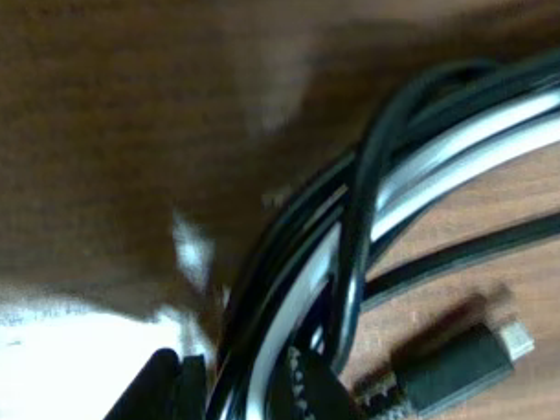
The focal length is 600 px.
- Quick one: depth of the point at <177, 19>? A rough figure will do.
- 3 inches
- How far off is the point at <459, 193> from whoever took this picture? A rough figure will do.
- 4 inches
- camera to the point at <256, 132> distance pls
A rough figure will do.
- 4 inches
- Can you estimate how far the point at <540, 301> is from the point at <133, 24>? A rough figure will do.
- 4 inches
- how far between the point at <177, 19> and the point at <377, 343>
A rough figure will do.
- 3 inches
